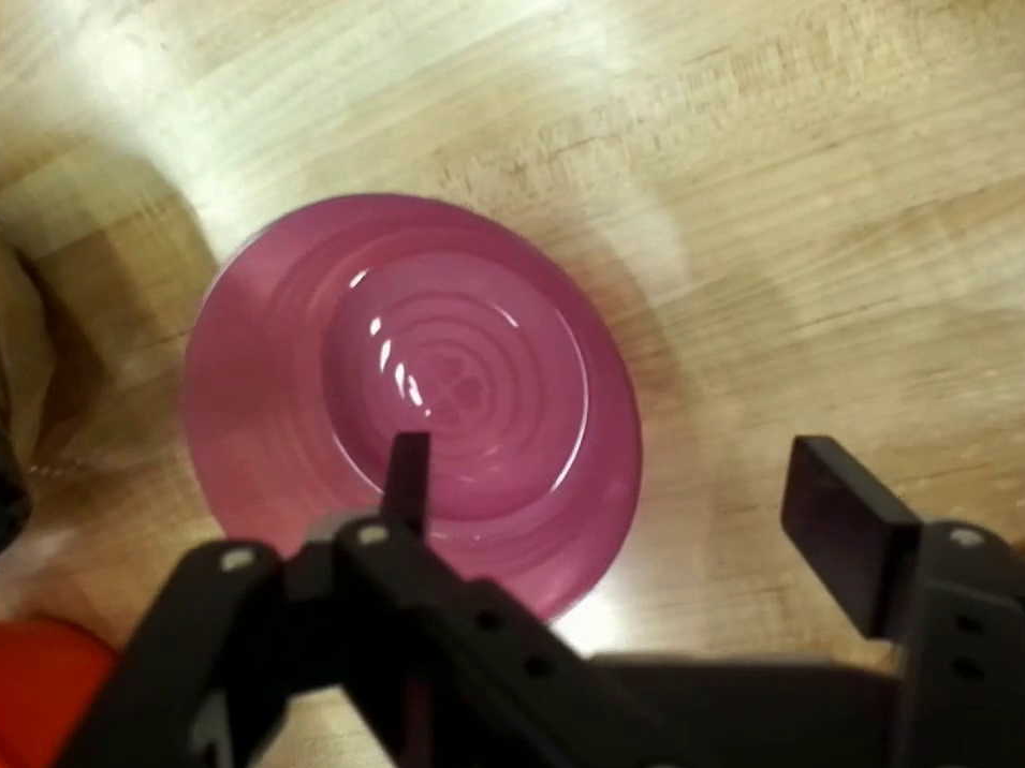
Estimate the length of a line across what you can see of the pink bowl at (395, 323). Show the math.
True span ≈ 13.2 cm
Edges: (192, 335), (640, 447)
Span in the image = √((640 − 192)² + (447 − 335)²) = 462 px
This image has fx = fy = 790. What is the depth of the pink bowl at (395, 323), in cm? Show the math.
Distance = focal length × true span / span in the image = 790 × 13.2 / 462 = 22.6 cm
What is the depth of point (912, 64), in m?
0.182
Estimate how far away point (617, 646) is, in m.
0.246
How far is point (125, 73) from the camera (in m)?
0.248
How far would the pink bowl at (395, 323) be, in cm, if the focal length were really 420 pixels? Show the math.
Distance = focal length × true span / span in the image = 420 × 13.2 / 462 = 12.0 cm
